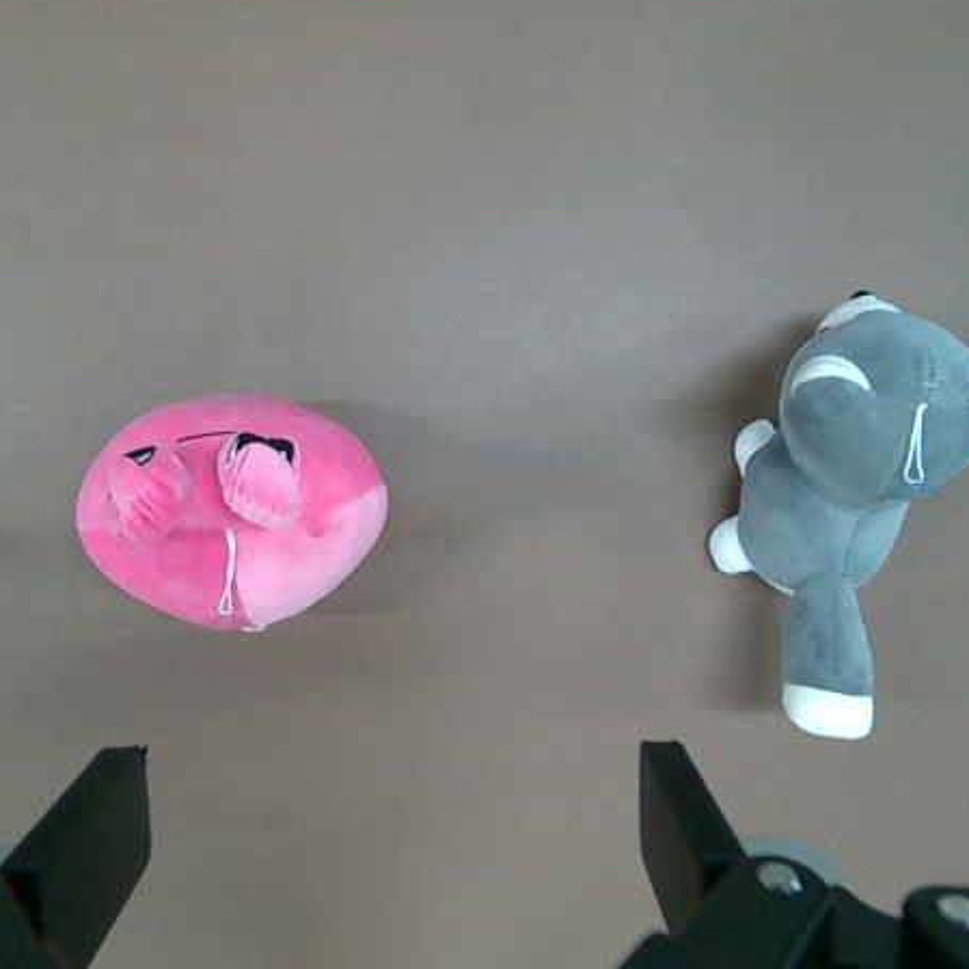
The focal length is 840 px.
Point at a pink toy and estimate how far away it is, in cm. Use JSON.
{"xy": [225, 510], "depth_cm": 45.6}
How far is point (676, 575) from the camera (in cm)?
61.4
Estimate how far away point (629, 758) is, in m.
0.623
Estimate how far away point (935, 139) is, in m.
0.596
